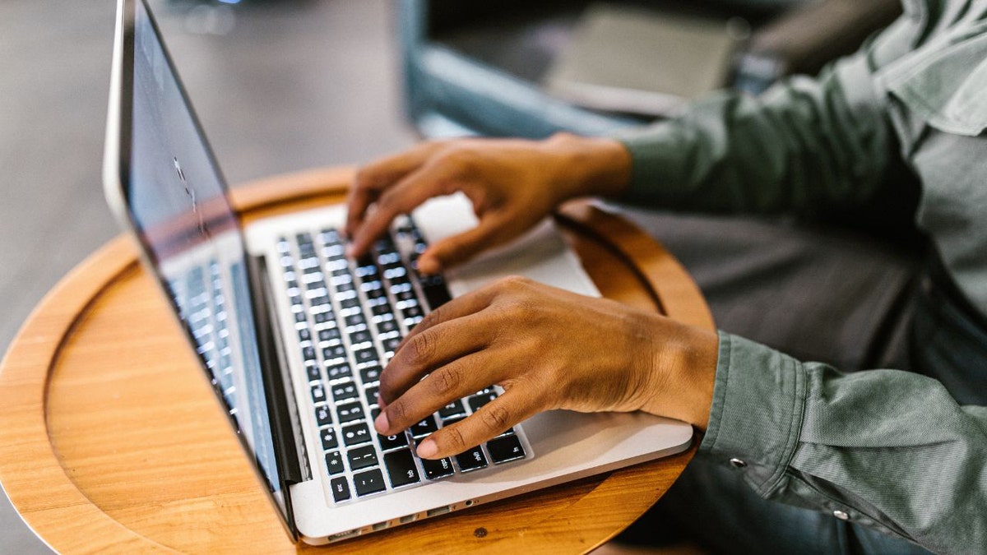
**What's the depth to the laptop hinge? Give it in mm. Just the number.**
761

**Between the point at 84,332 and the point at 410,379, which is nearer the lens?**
point at 410,379

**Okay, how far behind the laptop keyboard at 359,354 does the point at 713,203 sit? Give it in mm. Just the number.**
196

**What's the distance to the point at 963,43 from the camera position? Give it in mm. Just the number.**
831

